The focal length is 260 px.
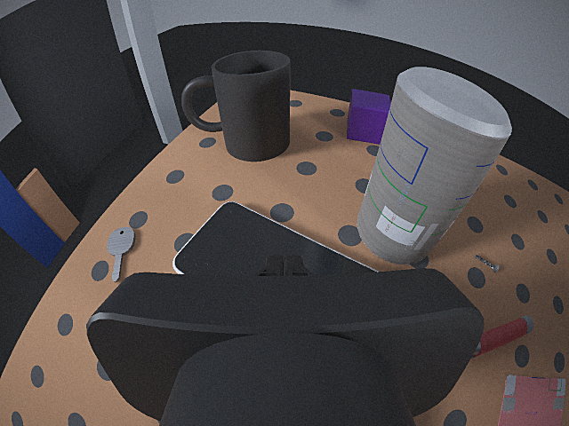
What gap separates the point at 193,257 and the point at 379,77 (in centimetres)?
263.2

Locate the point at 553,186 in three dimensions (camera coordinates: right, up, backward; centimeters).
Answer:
(38.5, 3.8, -23.4)

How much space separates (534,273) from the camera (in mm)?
162

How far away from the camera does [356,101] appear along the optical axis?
9.50 inches

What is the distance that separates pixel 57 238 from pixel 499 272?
1.63 meters

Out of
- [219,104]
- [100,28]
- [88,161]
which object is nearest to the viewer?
[219,104]

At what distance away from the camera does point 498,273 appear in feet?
0.55

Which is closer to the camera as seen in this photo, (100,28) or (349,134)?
(349,134)

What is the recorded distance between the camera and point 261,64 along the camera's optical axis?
22.8 centimetres

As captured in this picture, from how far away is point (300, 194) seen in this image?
0.22 m

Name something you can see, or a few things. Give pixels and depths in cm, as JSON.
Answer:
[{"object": "block", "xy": [367, 116], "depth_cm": 24.1}, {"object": "can", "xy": [428, 161], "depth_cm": 10.7}, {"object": "key", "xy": [120, 248], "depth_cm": 18.5}, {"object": "marker", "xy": [504, 335], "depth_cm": 12.3}, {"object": "bolt", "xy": [488, 264], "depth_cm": 16.9}, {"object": "mug", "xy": [248, 103], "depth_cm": 19.7}]

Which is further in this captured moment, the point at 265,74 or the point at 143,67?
the point at 143,67

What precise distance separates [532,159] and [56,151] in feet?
11.66

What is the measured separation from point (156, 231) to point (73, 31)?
167.4cm

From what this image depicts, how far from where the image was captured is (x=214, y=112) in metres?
0.31

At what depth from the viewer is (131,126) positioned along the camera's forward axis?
1.65m

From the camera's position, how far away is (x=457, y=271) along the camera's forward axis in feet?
0.56

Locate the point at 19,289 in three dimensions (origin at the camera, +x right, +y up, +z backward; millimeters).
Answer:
(-1484, -430, -885)
